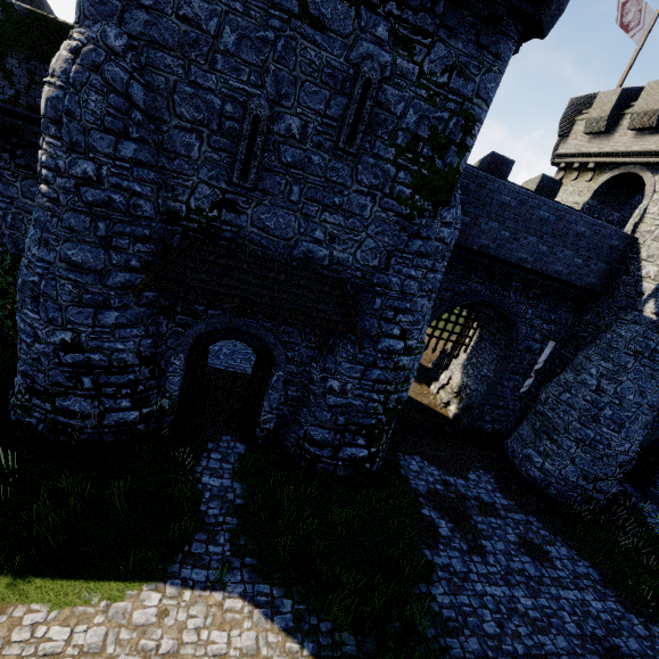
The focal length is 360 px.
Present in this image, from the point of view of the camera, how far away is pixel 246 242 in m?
10.2

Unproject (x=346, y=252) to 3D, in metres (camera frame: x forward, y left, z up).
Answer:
(10.67, -0.51, 2.27)

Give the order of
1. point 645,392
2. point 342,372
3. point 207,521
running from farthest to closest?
1. point 645,392
2. point 342,372
3. point 207,521

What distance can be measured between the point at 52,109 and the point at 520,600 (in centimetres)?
1717

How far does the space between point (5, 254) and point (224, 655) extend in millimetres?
13216

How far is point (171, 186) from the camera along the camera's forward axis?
367 inches

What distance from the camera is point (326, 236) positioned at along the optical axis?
10390mm

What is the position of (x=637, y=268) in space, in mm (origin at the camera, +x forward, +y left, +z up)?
(14787, -12793, 2552)

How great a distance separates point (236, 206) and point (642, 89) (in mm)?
19806

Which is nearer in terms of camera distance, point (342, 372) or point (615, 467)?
point (342, 372)

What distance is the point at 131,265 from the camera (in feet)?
31.2

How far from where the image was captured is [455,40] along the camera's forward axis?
8846 millimetres

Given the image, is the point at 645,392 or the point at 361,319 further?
the point at 645,392

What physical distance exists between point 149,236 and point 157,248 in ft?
1.25

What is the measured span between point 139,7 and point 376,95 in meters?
5.46

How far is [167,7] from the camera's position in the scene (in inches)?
311

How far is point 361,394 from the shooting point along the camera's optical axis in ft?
38.9

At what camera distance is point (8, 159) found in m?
11.2

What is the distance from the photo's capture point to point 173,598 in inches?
302

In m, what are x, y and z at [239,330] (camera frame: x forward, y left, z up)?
(12.29, 3.01, -0.03)

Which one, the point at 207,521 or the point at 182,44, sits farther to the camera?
the point at 207,521

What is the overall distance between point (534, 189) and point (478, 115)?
10421 millimetres

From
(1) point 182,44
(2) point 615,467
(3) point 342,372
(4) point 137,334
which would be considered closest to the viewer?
(1) point 182,44
